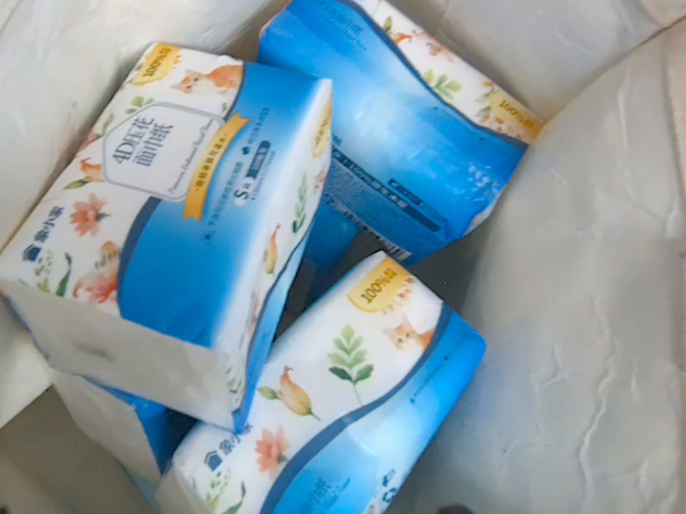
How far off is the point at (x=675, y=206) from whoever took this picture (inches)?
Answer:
Roughly 9.5 inches from the viewpoint.
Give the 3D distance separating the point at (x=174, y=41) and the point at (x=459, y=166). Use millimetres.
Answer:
Looks like 144 millimetres.
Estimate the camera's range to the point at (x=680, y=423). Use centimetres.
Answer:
It's roughly 23.7 centimetres from the lens.
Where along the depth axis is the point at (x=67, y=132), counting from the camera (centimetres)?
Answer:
That's 23.6 centimetres.
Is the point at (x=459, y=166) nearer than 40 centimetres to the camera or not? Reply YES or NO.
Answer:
YES
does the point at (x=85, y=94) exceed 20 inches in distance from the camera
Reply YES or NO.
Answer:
NO
